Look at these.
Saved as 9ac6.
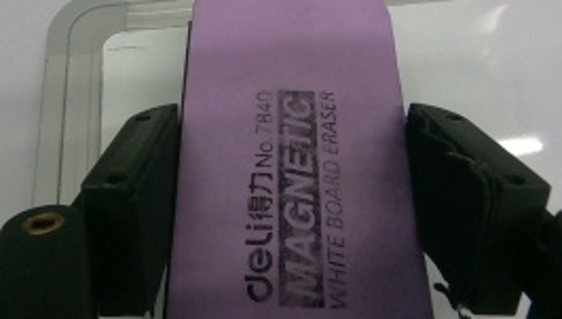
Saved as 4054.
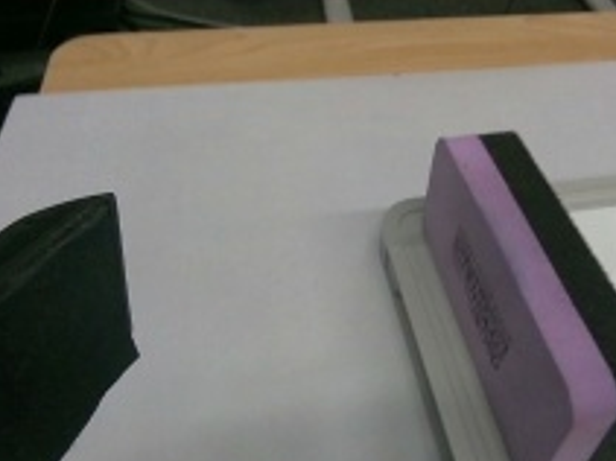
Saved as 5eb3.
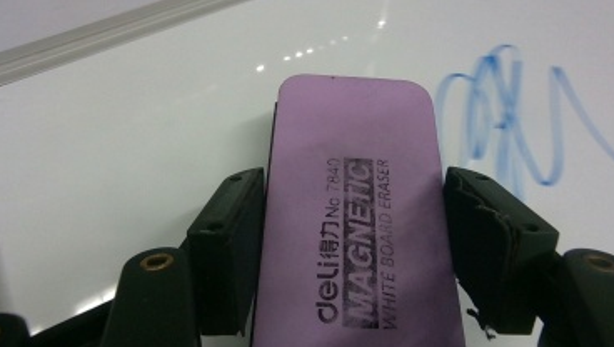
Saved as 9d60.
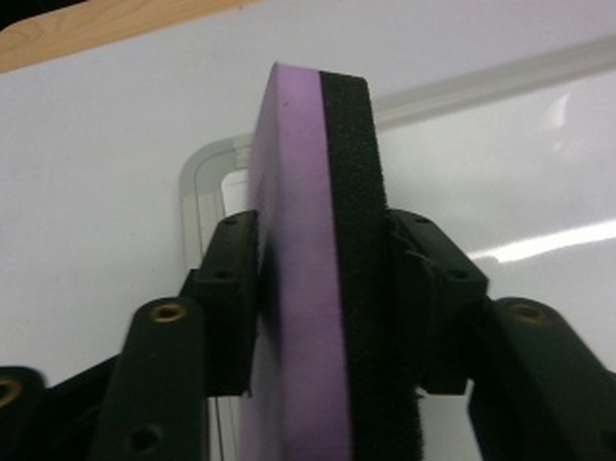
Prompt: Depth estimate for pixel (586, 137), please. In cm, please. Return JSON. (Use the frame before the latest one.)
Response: {"answer_cm": 14.6}

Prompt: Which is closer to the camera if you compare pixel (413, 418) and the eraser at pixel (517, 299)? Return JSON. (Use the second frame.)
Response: {"answer": "eraser at pixel (517, 299)"}

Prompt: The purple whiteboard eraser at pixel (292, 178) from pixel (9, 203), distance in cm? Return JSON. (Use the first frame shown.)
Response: {"answer_cm": 9.2}

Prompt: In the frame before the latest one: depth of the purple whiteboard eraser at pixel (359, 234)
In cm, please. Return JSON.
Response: {"answer_cm": 8.4}

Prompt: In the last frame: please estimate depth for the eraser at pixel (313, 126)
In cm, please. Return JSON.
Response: {"answer_cm": 9.9}

